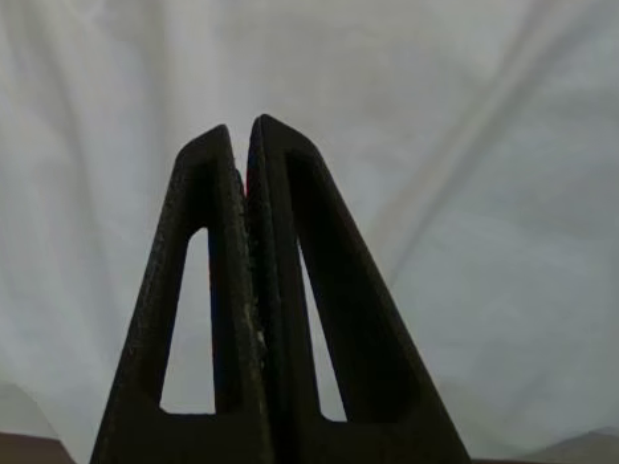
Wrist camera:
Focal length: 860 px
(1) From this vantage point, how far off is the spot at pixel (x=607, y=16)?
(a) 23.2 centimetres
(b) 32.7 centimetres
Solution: b
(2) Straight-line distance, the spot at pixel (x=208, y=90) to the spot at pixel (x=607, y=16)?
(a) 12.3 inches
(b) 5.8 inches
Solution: b
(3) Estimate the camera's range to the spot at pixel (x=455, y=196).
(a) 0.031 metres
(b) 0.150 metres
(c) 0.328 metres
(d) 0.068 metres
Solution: c
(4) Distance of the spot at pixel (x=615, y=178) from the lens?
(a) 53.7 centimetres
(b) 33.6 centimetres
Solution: b
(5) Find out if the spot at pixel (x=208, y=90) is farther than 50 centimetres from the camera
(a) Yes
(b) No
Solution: b
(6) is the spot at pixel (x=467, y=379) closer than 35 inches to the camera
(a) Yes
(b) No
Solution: a
